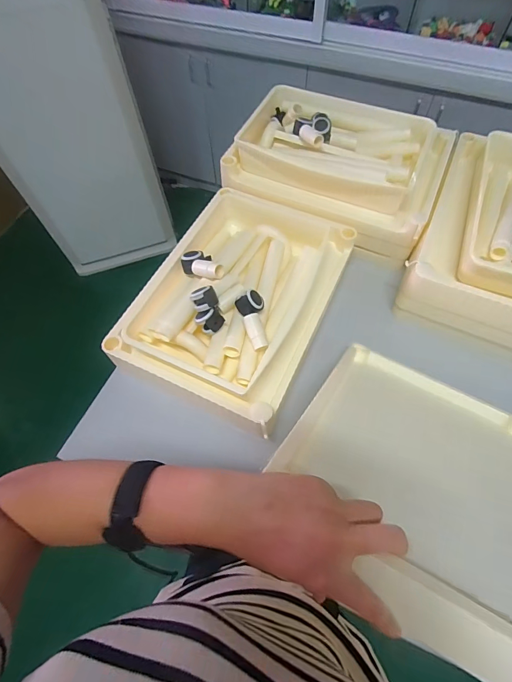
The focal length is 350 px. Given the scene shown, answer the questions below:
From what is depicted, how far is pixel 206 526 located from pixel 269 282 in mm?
489

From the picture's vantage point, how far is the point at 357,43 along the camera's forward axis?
1229 millimetres

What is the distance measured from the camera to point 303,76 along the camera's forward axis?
138.7cm

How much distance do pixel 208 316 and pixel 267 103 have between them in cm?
57.6

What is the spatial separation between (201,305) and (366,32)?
4.195 feet

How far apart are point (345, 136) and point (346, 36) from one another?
0.781 m

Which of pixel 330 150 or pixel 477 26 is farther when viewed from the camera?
pixel 477 26

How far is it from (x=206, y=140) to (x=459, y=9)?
3.683 ft

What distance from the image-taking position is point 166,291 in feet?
2.157

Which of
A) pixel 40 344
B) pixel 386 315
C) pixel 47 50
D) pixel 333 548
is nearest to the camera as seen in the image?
pixel 333 548

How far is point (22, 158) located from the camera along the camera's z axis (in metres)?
1.230

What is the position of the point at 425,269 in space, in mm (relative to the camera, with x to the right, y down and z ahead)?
(308, -130, 636)

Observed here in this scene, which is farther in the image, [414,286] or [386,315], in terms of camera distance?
[386,315]

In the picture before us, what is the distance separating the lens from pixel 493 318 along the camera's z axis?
2.124 feet

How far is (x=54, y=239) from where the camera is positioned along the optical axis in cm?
147.8

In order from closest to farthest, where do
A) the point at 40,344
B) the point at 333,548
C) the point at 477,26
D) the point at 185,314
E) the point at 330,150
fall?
the point at 333,548
the point at 185,314
the point at 330,150
the point at 477,26
the point at 40,344

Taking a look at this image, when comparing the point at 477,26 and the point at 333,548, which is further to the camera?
the point at 477,26

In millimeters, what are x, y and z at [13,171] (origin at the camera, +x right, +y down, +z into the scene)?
(-871, -610, 1258)

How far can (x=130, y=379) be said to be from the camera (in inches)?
28.30

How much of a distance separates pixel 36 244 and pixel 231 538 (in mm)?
1572

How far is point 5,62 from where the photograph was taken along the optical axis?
1007mm

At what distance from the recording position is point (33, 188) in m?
1.322

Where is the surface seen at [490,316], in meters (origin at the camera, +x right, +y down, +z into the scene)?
(0.432, -0.045, 0.646)
